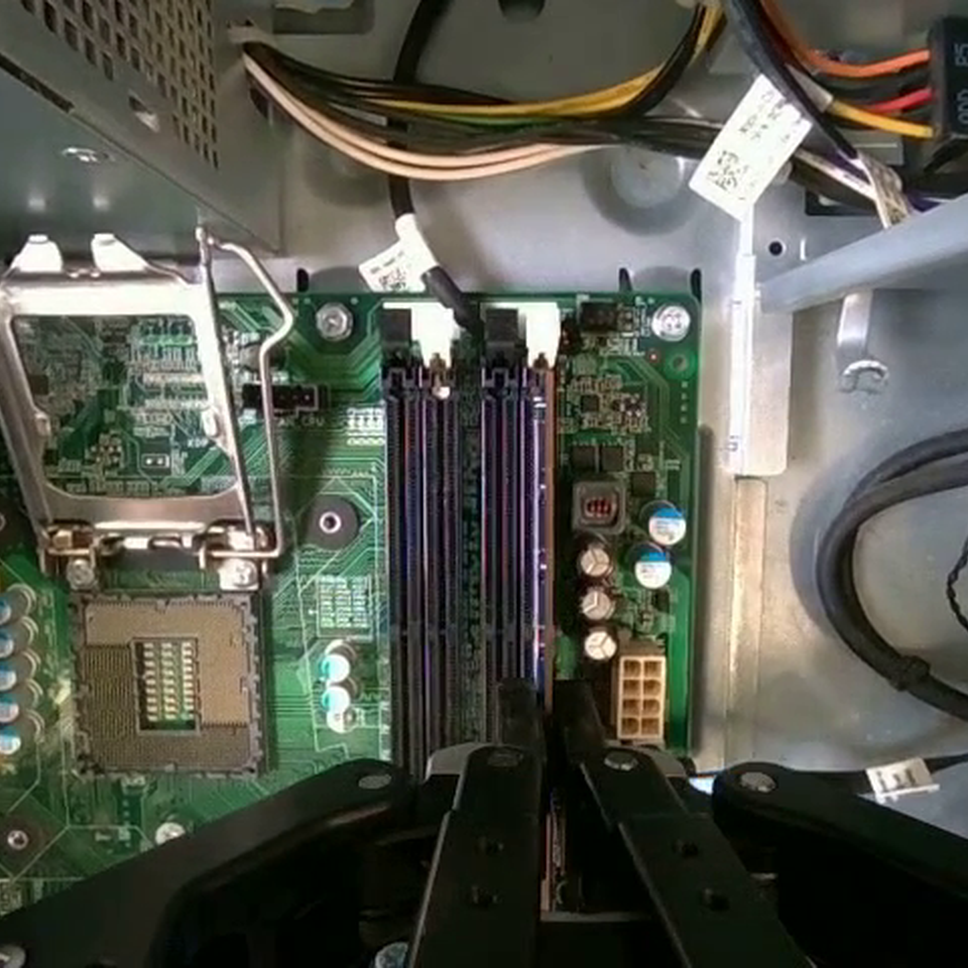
1. Width of the square processor socket @ x=168, y=674 please. Use m. Format: JSON
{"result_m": 0.041}
2. Checking: how far is the square processor socket @ x=168, y=674 from my camera right now (m)? Format: JSON
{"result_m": 0.178}
3. How much distance separates the camera from the motherboard @ x=480, y=503 (m)? Format: JSON
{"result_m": 0.164}
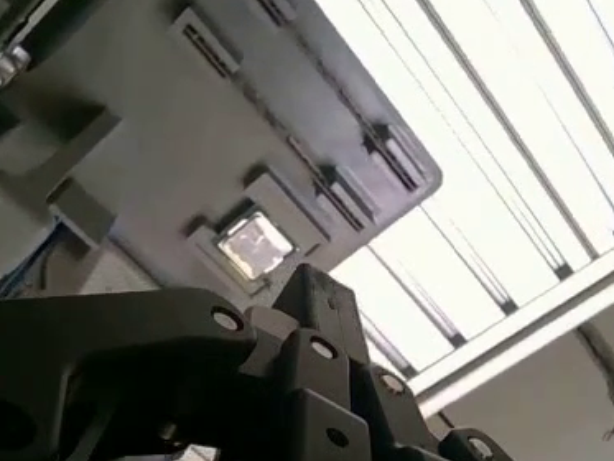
4. Width of the square silver processor chip @ x=254, y=244 please. Use m. Format: JSON
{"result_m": 0.034}
5. Checking: how far is the square silver processor chip @ x=254, y=244 from my camera right now (m)? Format: JSON
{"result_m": 0.371}
